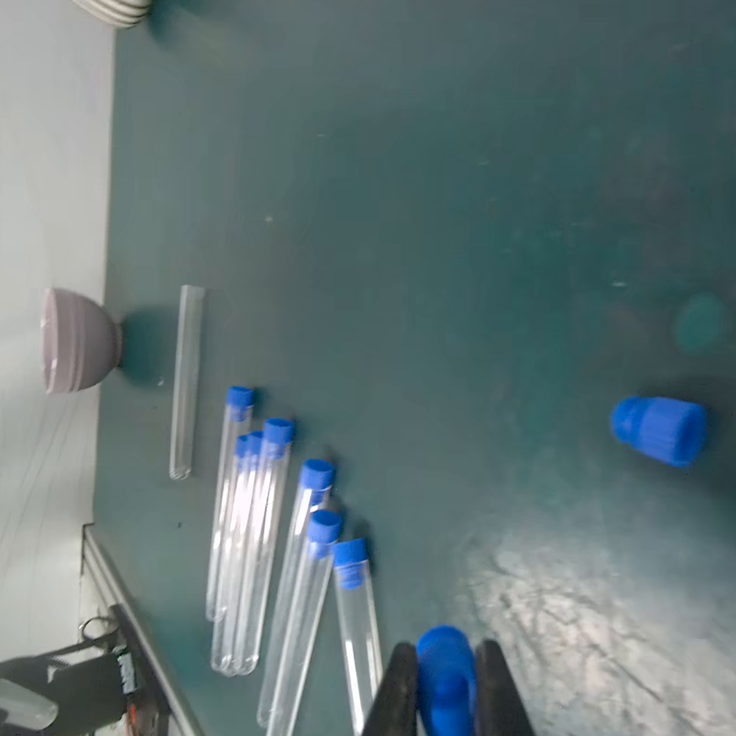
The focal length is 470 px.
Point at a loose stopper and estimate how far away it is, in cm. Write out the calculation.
Pixel: (658, 431)
Opposite edges: (649, 456), (668, 398)
Apparent size = √((668 − 649)² + (456 − 398)²) = 61 px
Real size ≈ 1.5 cm
Distance = focal length × real size / apparent size = 470 × 1.5 / 61 = 11.6 cm
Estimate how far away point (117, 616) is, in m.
0.525
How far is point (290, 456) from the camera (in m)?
0.279
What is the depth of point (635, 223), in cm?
14.1
